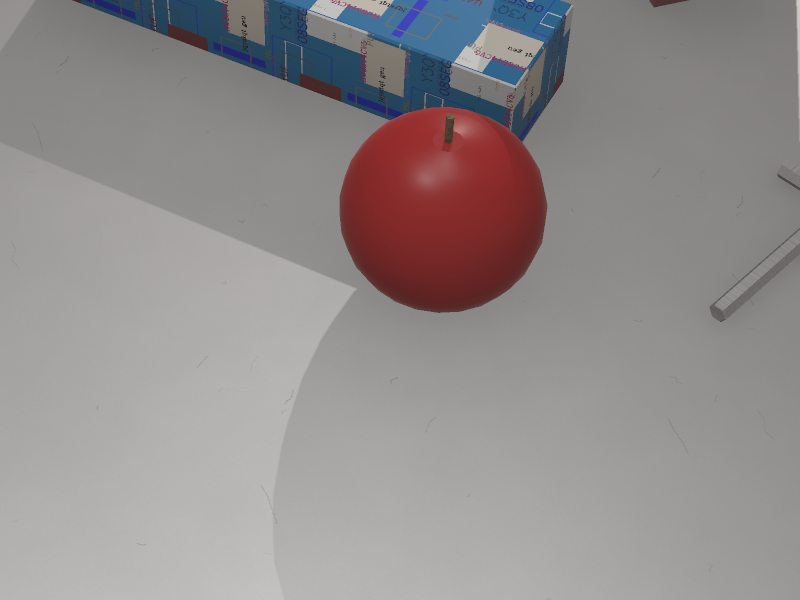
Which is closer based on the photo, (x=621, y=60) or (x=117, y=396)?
(x=117, y=396)

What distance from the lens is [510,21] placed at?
0.591 meters

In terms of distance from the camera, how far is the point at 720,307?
55.2cm

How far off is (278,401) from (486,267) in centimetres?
7.6

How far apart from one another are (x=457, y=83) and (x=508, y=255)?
8.6cm

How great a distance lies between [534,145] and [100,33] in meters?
0.166

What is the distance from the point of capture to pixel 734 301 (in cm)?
55.4

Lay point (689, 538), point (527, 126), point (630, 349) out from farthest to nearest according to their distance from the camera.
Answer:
point (527, 126), point (630, 349), point (689, 538)

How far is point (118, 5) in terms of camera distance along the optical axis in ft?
2.086

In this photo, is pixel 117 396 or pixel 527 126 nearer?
pixel 117 396

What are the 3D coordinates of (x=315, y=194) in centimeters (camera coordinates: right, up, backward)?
(-2.9, 3.6, -58.6)

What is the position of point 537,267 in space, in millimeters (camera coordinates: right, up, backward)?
(45, 11, -568)

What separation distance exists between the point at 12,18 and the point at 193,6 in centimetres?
7.3

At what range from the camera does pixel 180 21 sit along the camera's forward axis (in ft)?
2.053

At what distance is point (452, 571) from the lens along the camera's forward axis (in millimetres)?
492

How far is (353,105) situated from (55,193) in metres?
0.109

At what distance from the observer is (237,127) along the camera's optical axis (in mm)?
606

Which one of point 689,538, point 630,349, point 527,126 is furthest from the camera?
point 527,126

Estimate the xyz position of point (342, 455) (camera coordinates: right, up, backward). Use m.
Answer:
(-0.017, -0.046, -0.517)

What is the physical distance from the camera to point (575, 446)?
522 millimetres

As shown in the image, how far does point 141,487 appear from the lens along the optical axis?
50.7 centimetres

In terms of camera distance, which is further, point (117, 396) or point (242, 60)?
point (242, 60)

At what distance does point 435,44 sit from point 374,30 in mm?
22
